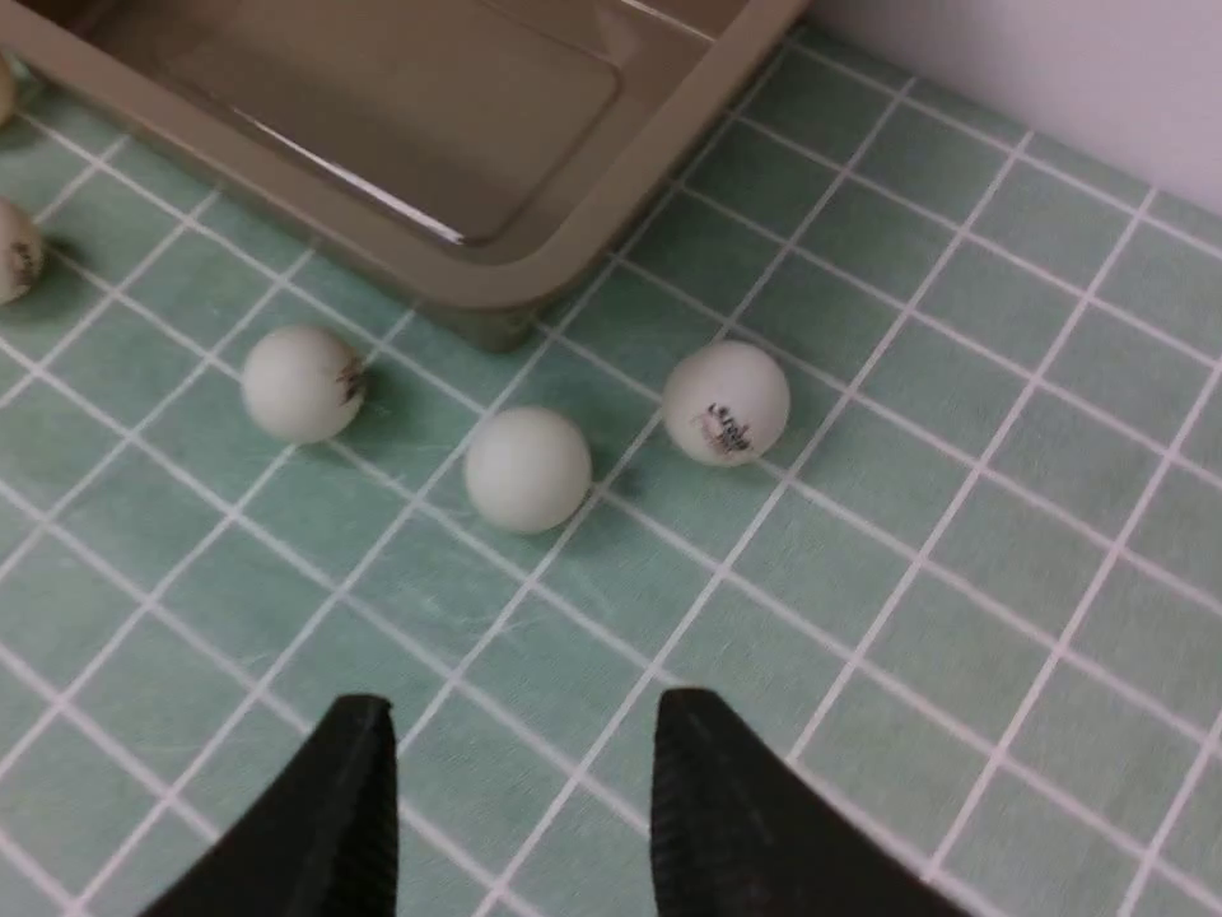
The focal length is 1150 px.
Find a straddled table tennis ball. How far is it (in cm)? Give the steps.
Position in the image: (302, 367)
Edges: (242, 384), (363, 384)
Size in pixels = 363 − 242 = 121 px
Actual size ≈ 3.3 cm
Depth = focal length × actual size / size in pixels = 1150 × 3.3 / 121 = 31.4 cm
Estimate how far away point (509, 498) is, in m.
0.30
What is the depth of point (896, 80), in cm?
34.8
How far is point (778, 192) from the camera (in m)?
0.34
